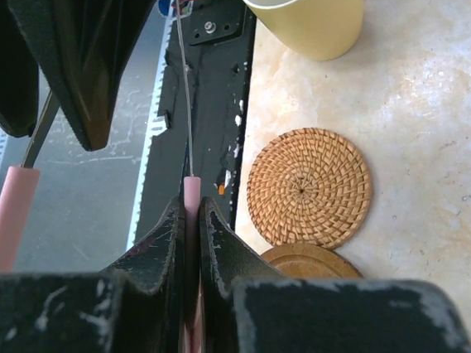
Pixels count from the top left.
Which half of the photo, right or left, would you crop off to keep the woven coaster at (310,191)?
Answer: Left
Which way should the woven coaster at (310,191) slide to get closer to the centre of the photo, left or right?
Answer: Left
